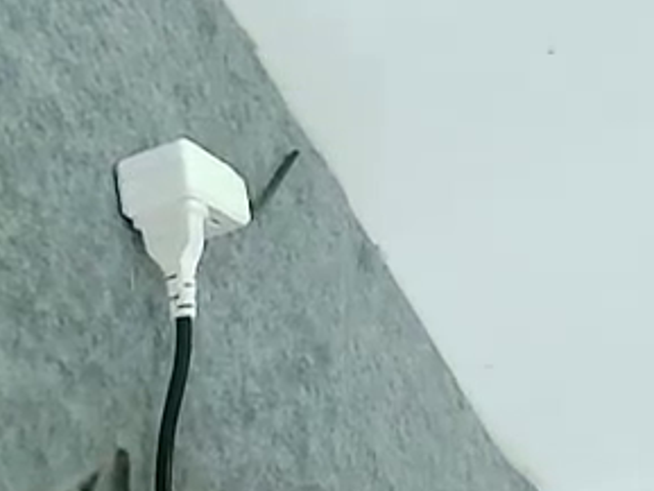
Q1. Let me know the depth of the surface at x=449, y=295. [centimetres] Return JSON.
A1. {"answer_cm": 63.7}

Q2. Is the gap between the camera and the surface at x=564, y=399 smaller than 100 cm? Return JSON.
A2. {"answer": true}

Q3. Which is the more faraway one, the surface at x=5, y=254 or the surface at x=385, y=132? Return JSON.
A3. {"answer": "surface at x=385, y=132"}

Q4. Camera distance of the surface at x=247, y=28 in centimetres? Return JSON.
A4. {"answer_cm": 49.5}

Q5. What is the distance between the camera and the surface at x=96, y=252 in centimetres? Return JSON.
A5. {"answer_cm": 31.3}

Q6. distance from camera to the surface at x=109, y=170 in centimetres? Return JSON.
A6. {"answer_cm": 33.7}

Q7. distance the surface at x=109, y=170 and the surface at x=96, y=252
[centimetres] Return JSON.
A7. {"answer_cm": 3.6}

